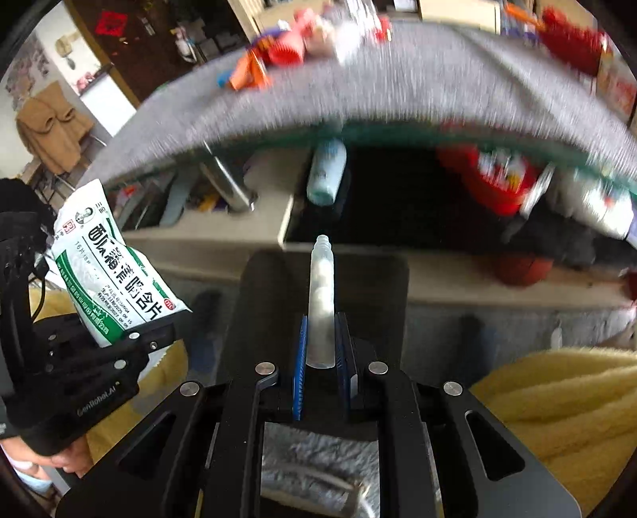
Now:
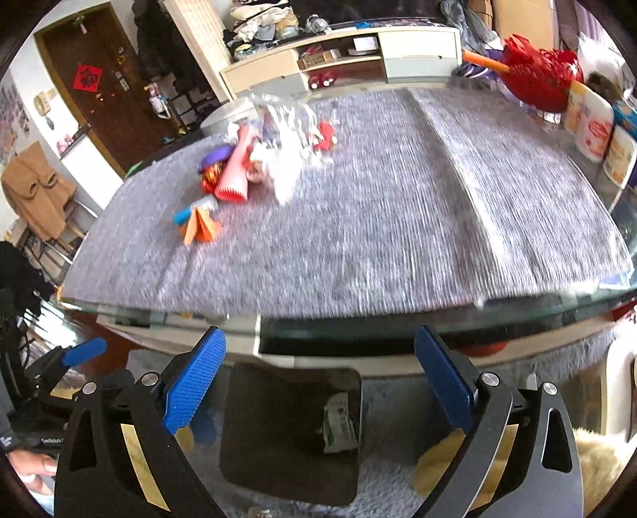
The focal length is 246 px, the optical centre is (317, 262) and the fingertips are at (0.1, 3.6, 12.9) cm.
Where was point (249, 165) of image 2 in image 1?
[307, 36]
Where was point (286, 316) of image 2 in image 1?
[355, 115]
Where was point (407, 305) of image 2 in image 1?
[486, 116]
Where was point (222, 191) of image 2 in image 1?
[277, 50]
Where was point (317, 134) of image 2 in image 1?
[376, 23]
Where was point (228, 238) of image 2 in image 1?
[281, 82]
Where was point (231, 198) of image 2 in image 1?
[285, 59]
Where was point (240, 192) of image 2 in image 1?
[296, 50]
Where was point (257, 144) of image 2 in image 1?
[317, 20]
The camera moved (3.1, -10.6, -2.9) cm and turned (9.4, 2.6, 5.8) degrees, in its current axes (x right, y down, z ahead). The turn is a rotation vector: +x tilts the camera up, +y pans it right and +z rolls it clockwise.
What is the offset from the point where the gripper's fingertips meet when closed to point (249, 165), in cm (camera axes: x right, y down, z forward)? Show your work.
In image 1: (307, 36)
Lens distortion: too large to triangulate
Depth ≈ 24.5 cm
Right of the camera ≈ -7.4 cm
Down from the camera ≈ -10.5 cm
Offset = (right, down, depth) − fingertips = (-7.4, -10.5, 24.5) − (0.1, 3.6, 12.9) = (-7.5, -14.1, 11.6) cm
Between the fingers? no
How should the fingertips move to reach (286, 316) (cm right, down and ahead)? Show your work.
In image 1: (355, 115)
Lens distortion: too large to triangulate
Depth ≈ 17.0 cm
Right of the camera = (x − centre x) × depth / focal length = (286 − 317) × 17.0 / 246 = -2.1 cm
Down from the camera = (y − centre y) × depth / focal length = (316 − 262) × 17.0 / 246 = 3.7 cm
Offset = (right, down, depth) − fingertips = (-2.1, 3.7, 17.0) − (0.1, 3.6, 12.9) = (-2.2, 0.1, 4.1) cm
Between the fingers? no
